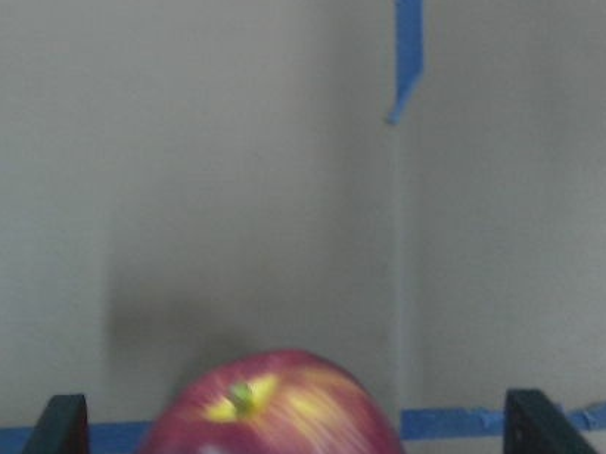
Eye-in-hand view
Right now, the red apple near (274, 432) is 11 millimetres from the gripper tips.
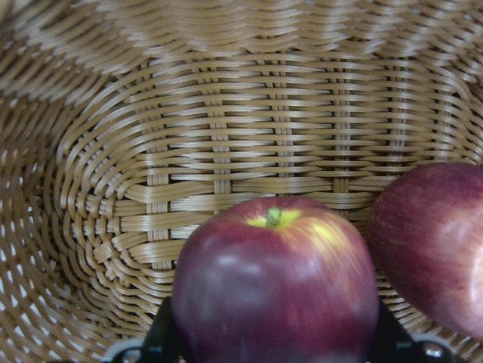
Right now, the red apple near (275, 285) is 50 millimetres from the gripper tips.
